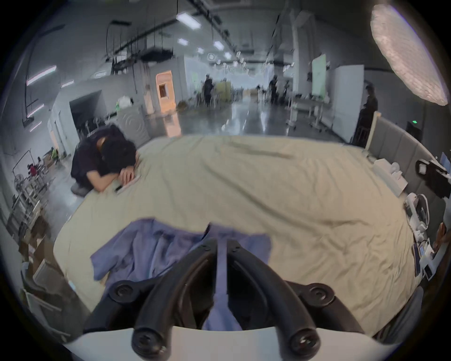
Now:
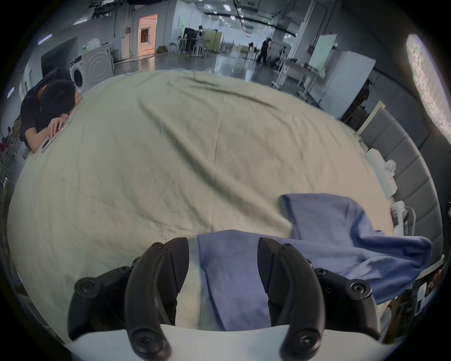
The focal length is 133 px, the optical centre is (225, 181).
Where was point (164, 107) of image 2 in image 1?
[225, 170]
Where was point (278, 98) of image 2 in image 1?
[294, 147]
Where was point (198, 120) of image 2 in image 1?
[250, 178]
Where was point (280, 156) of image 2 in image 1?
[300, 191]
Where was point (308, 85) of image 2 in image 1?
[318, 114]
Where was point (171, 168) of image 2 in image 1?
[246, 206]
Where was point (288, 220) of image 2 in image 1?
[308, 223]
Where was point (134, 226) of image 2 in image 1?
[235, 234]
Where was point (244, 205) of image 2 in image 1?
[285, 218]
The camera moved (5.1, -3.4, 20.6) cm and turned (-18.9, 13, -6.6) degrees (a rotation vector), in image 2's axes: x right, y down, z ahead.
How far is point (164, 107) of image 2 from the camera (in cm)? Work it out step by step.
In image 1: (225, 170)
Lens distortion: too large to triangulate
Depth by eye ≈ 27.8 cm
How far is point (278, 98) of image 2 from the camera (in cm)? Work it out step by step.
In image 1: (294, 147)
Lens distortion: too large to triangulate
Depth by eye ≈ 47.4 cm
